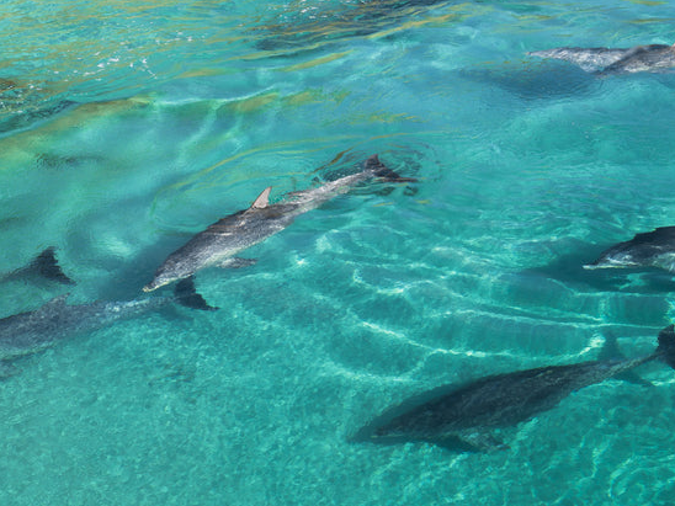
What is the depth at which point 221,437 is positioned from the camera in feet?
17.8

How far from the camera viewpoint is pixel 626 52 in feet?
29.7

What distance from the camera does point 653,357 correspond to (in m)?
5.45

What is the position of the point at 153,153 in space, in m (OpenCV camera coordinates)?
(-1.77, -0.98, 8.52)

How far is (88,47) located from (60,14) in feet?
4.03

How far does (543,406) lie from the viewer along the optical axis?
16.8 feet

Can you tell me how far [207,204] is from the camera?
7.65 meters

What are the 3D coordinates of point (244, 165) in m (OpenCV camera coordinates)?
(-0.86, -0.83, 8.18)

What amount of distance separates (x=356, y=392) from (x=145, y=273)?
2126 mm

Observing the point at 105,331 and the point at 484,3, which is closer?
the point at 105,331

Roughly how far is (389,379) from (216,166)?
336 cm

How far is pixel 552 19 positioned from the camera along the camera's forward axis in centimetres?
1050

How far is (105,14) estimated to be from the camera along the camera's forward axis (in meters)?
11.2

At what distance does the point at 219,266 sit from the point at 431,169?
2.19 meters

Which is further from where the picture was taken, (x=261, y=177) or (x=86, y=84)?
(x=86, y=84)

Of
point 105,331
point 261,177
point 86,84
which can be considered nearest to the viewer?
point 105,331

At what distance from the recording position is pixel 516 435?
5.14 m

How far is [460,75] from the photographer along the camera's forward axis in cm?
933

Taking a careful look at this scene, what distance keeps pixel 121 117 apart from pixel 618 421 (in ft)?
19.8

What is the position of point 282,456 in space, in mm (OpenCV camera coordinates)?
(-310, 1187, 5269)

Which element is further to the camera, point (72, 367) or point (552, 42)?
point (552, 42)

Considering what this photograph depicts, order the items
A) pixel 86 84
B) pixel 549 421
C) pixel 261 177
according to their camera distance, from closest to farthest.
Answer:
pixel 549 421 → pixel 261 177 → pixel 86 84

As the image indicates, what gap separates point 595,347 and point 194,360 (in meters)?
2.68
